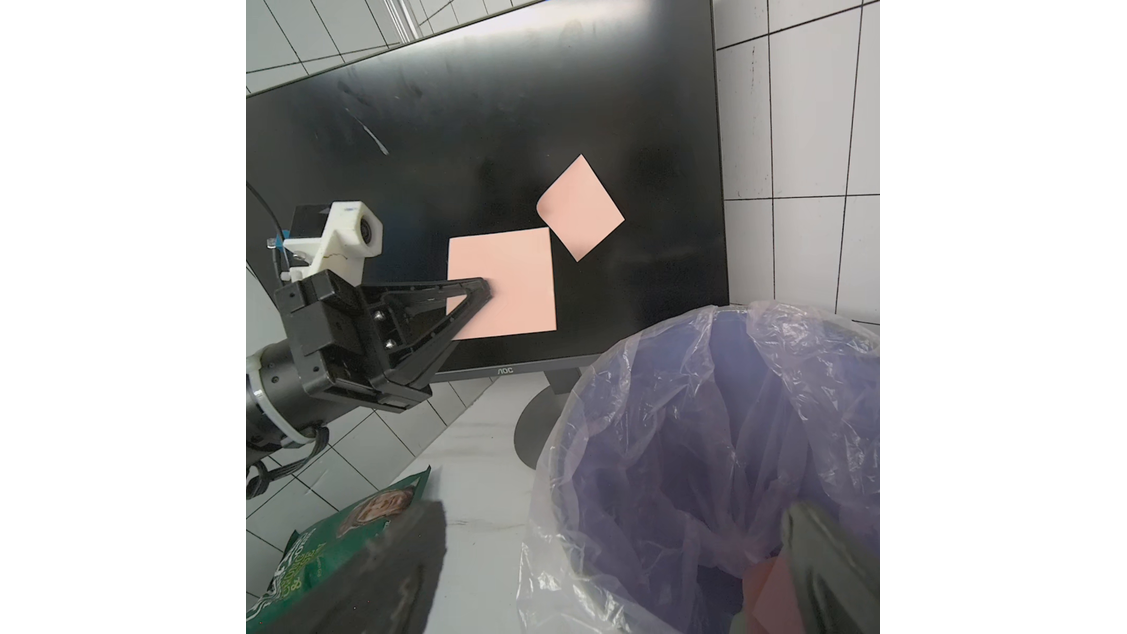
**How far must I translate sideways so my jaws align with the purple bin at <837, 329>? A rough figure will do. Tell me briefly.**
It's 168mm right.

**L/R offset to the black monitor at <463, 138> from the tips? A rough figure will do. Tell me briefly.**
165mm left, approximately.

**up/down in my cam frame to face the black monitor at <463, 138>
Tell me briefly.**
Up, in the camera frame.

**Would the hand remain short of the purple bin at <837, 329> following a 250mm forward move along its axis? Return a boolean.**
False

